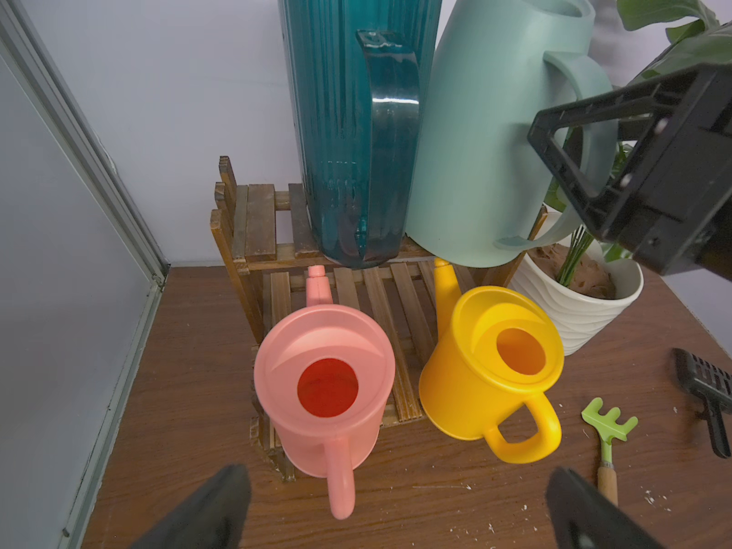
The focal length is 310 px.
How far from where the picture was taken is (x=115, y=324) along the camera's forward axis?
1.695 ft

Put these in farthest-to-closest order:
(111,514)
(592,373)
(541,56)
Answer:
(592,373) > (111,514) > (541,56)

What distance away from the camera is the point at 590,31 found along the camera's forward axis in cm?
19.6

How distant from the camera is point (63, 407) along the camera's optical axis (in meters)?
0.406

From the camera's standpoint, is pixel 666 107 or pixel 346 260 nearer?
pixel 666 107

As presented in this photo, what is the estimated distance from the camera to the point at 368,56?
149 millimetres

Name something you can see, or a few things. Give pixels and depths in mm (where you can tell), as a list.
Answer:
- pink can (325, 379): 218 mm
- dark wooden shelf rack (259, 223): 295 mm
- wooden handle (607, 483)
- yellow can (492, 361): 224 mm

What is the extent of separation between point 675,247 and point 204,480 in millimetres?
519

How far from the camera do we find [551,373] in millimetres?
222

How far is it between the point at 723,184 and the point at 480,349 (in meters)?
0.158

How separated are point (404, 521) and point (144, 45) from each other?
25.17 inches

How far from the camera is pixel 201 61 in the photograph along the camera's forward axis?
0.428 m

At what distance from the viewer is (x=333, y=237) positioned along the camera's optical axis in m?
0.251

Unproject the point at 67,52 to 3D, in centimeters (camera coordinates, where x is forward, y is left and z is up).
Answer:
(41.4, 34.6, 24.3)

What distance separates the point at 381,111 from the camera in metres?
0.150

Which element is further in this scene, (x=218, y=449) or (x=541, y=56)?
(x=218, y=449)

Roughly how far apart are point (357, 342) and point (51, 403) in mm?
408

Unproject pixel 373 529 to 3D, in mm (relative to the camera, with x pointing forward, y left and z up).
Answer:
(374, -10, -303)
